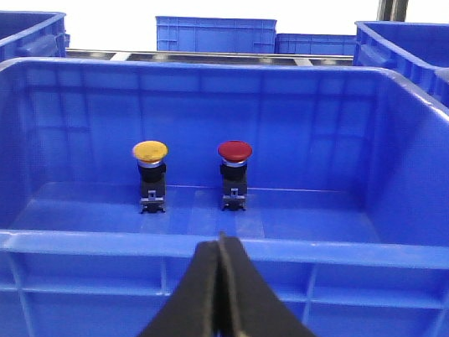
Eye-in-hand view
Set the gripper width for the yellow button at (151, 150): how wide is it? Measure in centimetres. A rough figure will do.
4
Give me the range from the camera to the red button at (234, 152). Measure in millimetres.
432
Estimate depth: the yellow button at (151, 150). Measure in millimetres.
428
